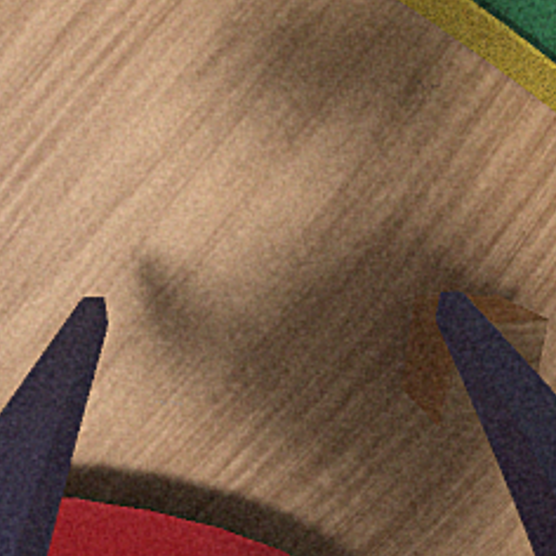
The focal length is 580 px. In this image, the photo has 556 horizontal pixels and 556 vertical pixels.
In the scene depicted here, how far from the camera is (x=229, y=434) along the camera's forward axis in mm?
159

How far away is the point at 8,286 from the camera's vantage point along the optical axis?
0.138 m

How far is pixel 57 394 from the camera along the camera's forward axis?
0.284 ft

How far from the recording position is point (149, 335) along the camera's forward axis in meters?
0.148

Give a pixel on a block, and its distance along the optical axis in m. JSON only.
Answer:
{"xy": [437, 368], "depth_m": 0.142}

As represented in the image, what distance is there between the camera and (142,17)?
0.420 ft

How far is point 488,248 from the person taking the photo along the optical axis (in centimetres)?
16.0

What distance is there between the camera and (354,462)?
16.8 centimetres

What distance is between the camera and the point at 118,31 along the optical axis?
0.420ft
